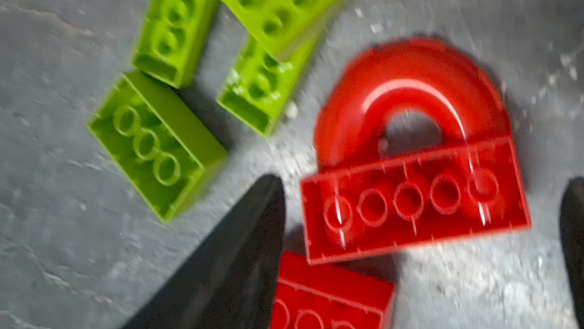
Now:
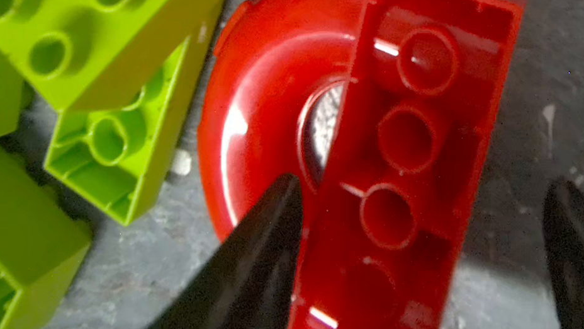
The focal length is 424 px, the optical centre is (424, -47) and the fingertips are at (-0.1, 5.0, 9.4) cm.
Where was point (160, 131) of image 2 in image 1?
[286, 89]
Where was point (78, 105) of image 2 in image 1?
[278, 54]
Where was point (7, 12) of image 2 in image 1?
[249, 4]
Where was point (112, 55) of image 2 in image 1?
[295, 31]
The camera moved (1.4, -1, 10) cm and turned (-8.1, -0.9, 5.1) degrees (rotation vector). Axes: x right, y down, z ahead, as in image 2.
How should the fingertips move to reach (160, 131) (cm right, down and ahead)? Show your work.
Same point in image 1: (286, 89)
Lens distortion: small
Without the rotation = (286, 89) rotated by (8.1, 0.9, -5.1) degrees = (308, 36)
Shift in x = 308 − 160 = 148 px
Pixels from centre = 308 − 424 = -116 px
Depth = (focal length × move right − pixels from centre × move ahead) ÷ shift = (424 × 1.4 − (-116) × 10) ÷ 148 = (593.6 − (-1160)) ÷ 148 = 1753.6 ÷ 148 = 11.8 cm
Right of the camera ≈ -7.3 cm
Down from the camera ≈ 4.6 cm
From the fingertips = (right, down, depth) − fingertips = (-7.3, 4.6, 11.8) − (-0.1, 5.0, 9.4) = (-7.2, -0.4, 2.4) cm
Between the fingers? no
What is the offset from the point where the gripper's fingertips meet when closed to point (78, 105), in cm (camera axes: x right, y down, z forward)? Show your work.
Same point in image 1: (278, 54)
Lens distortion: small
Without the rotation = (278, 54) rotated by (8.1, 0.9, -5.1) degrees = (296, 4)
Shift in x = 296 − 78 = 218 px
Pixels from centre = 296 − 424 = -128 px
Depth = (focal length × move right − pixels from centre × move ahead) ÷ shift = (424 × 1.4 − (-128) × 10) ÷ 218 = (593.6 − (-1280)) ÷ 218 = 1873.6 ÷ 218 = 8.6 cm
Right of the camera ≈ -7.0 cm
Down from the camera ≈ 2.9 cm
From the fingertips = (right, down, depth) − fingertips = (-7.0, 2.9, 8.6) − (-0.1, 5.0, 9.4) = (-6.9, -2.1, -0.8) cm
Between the fingers? no
